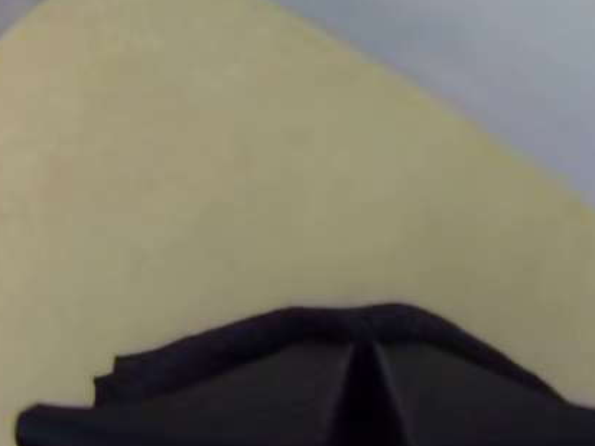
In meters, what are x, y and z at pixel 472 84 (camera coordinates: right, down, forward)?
(0.127, -0.102, 0.340)

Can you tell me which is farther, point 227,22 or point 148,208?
point 227,22

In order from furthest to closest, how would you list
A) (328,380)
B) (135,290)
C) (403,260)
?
(403,260)
(135,290)
(328,380)

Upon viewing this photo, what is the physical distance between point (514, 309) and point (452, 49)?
0.630ft

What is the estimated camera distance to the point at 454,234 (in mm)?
240

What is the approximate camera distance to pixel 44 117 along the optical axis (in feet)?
0.689

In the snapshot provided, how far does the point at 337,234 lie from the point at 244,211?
4.3cm

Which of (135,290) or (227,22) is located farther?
(227,22)

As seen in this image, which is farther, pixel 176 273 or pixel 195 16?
pixel 195 16

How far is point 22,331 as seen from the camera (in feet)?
0.558

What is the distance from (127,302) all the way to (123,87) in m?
0.107

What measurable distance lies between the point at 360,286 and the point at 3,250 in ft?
0.506

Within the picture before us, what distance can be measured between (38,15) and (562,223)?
12.85 inches

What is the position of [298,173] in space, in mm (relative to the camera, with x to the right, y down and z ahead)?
(0, -23, 232)

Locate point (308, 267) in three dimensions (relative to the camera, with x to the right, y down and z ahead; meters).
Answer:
(0.004, 0.019, 0.213)

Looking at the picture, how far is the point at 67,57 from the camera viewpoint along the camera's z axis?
22.7 centimetres

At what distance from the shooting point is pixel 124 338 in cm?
18.0

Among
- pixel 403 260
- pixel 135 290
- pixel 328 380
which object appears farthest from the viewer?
pixel 403 260

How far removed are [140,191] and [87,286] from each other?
48 mm

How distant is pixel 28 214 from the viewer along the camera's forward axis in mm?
190

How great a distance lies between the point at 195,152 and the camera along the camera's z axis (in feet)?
0.732

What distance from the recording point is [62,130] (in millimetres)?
210

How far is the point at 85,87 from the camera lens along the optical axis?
0.223m
